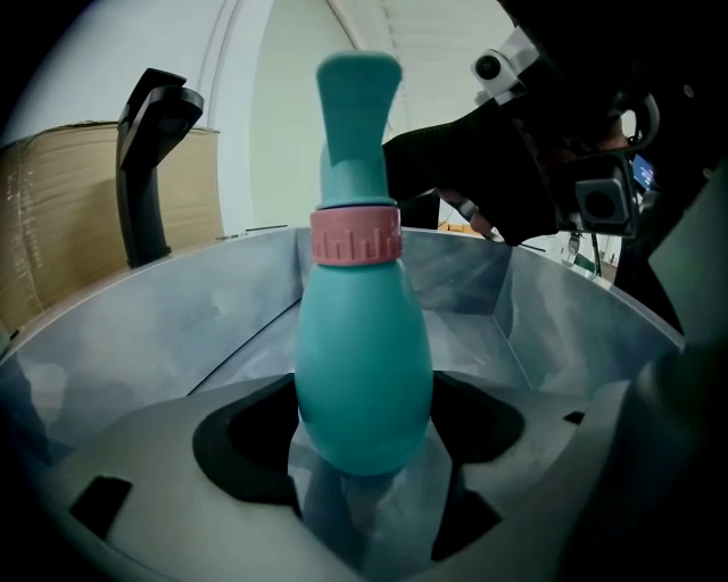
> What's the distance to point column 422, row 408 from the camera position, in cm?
Approximately 6.2 centimetres.
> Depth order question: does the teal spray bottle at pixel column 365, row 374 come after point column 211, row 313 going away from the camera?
No.
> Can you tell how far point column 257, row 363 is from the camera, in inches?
Approximately 7.1 inches.
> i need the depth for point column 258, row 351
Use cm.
Approximately 19.7 centimetres.
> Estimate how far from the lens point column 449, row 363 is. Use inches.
Approximately 7.0 inches.
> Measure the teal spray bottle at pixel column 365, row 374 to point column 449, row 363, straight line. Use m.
Approximately 0.169 metres.
